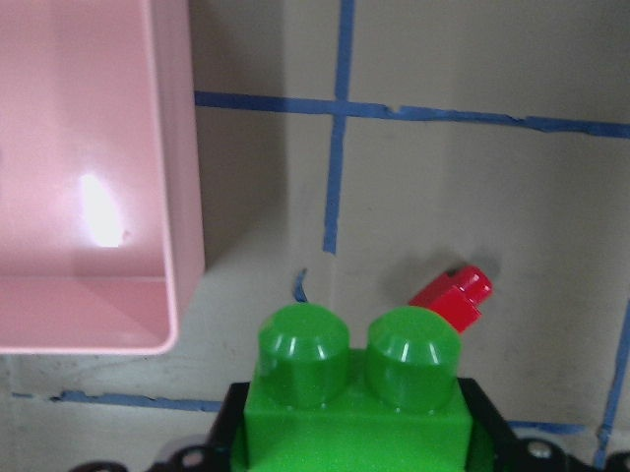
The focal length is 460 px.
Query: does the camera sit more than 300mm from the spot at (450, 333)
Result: No.
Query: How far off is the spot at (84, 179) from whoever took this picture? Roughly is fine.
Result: About 329mm.
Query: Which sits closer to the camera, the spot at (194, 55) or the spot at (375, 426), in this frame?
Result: The spot at (375, 426).
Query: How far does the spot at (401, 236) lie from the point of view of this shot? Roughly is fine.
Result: About 339mm.
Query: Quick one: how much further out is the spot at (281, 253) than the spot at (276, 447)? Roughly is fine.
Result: About 217mm.
